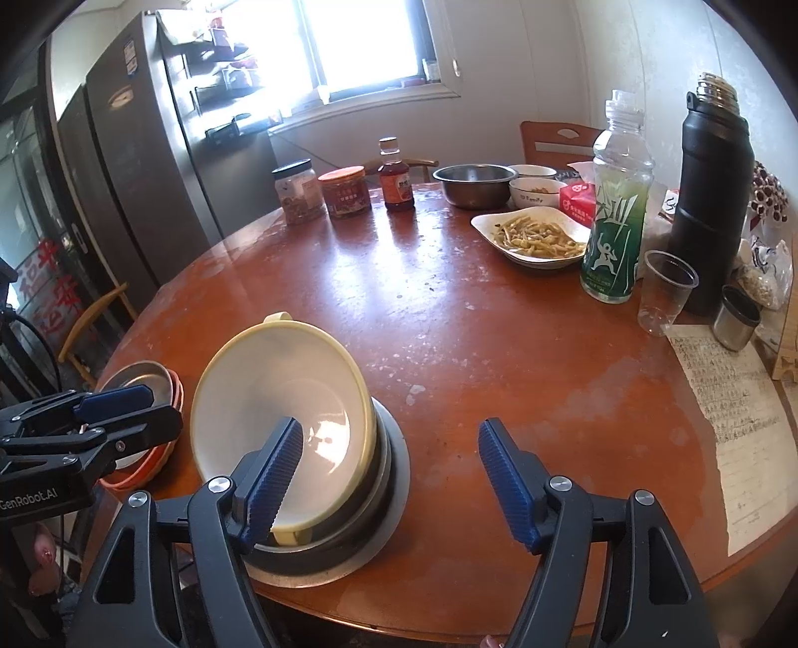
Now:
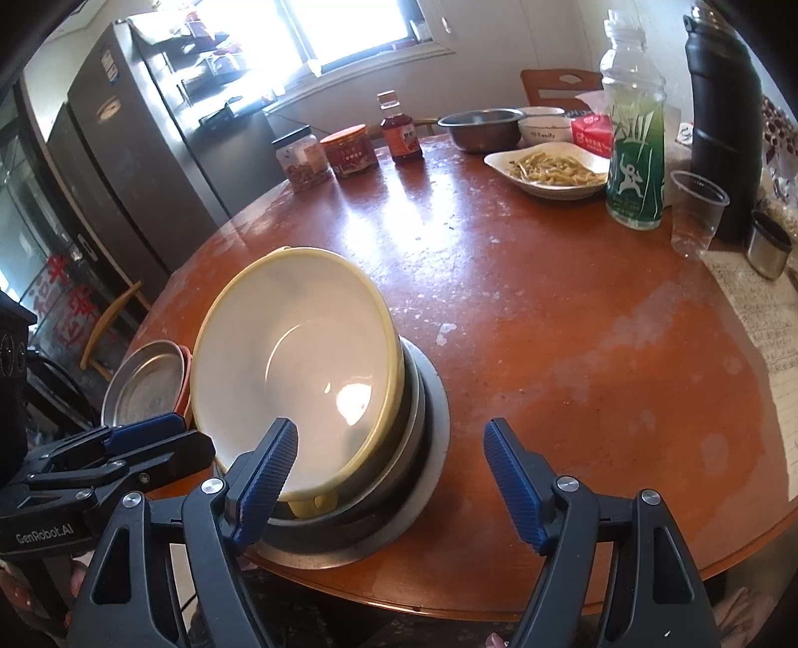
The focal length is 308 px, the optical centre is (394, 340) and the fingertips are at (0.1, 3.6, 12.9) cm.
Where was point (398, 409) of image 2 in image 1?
[371, 460]
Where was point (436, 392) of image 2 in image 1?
[400, 449]
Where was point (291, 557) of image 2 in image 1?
[271, 576]
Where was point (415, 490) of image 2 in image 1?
[378, 530]
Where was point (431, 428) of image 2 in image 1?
[394, 481]
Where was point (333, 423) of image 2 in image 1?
[313, 469]
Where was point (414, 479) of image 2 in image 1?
[378, 522]
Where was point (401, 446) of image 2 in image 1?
[372, 492]
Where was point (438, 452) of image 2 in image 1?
[399, 500]
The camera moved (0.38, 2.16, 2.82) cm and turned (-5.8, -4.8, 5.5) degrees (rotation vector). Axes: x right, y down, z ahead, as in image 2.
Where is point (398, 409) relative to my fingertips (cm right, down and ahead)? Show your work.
Match in image 1: (371, 460)
Lens distortion: too large to triangulate
Estimated depth: about 12.1 cm
Right of the camera = (x - centre x) * depth / focal length = (398 - 394) * 12.1 / 308 = 0.2 cm
Down from the camera = (y - centre y) * depth / focal length = (409 - 340) * 12.1 / 308 = 2.7 cm
Offset = (right, down, depth) - fingertips = (0.2, 2.7, 12.1) - (0.1, 3.6, 12.9) = (0.1, -0.9, -0.8) cm
Between the fingers? maybe
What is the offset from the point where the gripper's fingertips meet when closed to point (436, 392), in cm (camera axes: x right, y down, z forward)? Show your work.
Match in image 1: (400, 449)
Lens distortion: too large to triangulate
Estimated depth: about 14.9 cm
Right of the camera = (x - centre x) * depth / focal length = (436 - 394) * 14.9 / 308 = 2.0 cm
Down from the camera = (y - centre y) * depth / focal length = (392 - 340) * 14.9 / 308 = 2.5 cm
Offset = (right, down, depth) - fingertips = (2.0, 2.5, 14.9) - (0.1, 3.6, 12.9) = (1.9, -1.1, 2.0) cm
Between the fingers? no
